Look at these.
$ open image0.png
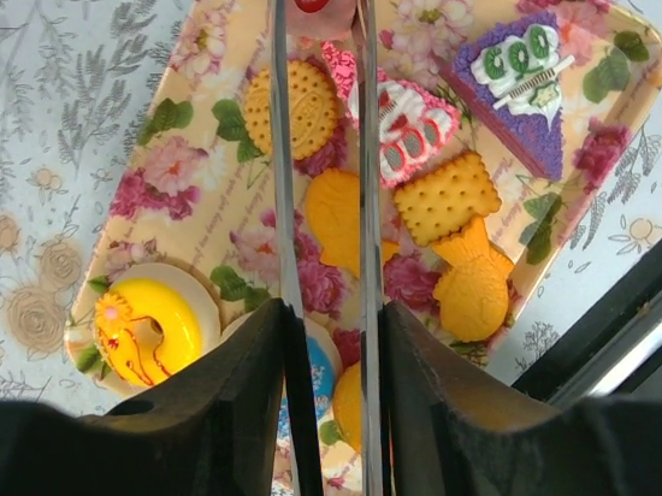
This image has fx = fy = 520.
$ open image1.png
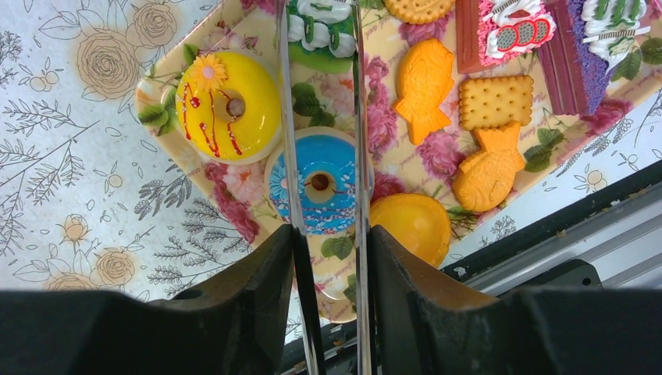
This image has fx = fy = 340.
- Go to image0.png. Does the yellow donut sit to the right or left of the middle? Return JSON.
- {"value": "left"}
